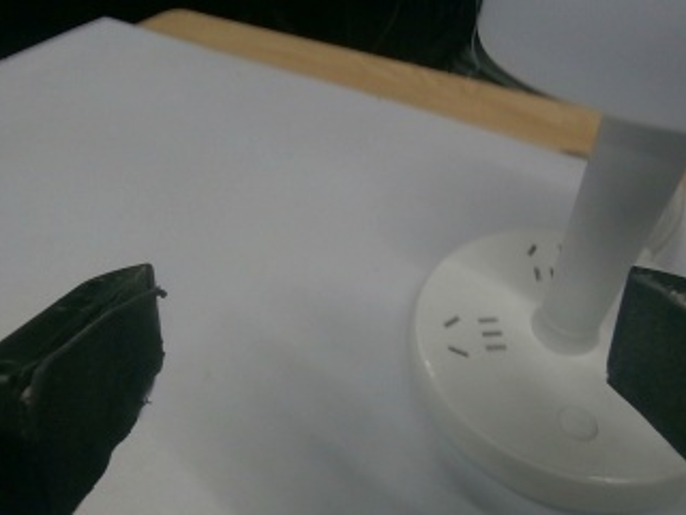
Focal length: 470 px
Distance, the surface at (556, 471) to the surface at (629, 477) in cm?
Roughly 2.1 centimeters.
Find the depth of the surface at (676, 376). In cm, please.
Roughly 7.5 centimeters.
Between the surface at (676, 376) and the surface at (307, 129), how far is it in cm?
Roughly 30.7 centimeters.
The surface at (307, 129) and the surface at (612, 488): which one is nearer to the camera?
The surface at (612, 488).
depth check: the surface at (556, 471) beyond the surface at (408, 43)?
No.
For this image, determine the depth of the surface at (629, 477). In cm, please.
Roughly 14.5 centimeters.
